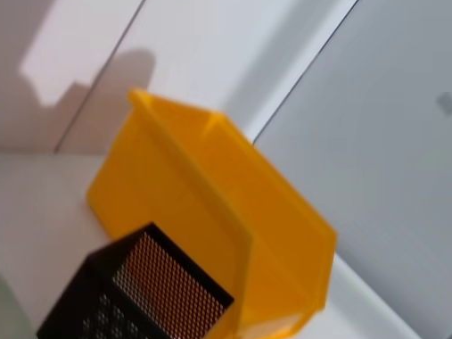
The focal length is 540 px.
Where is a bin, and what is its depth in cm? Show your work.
Position in the image: (180, 170)
Edges: (119, 134), (302, 325)
Size in the image = √((302 − 119)² + (325 − 134)²) = 265 px
Physical size ≈ 23.6 cm
Depth = focal length × physical size ÷ size in the image = 540 × 23.6 ÷ 265 = 48.1 cm
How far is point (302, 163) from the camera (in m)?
0.849
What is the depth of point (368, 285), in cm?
80.5
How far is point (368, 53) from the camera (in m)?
0.802
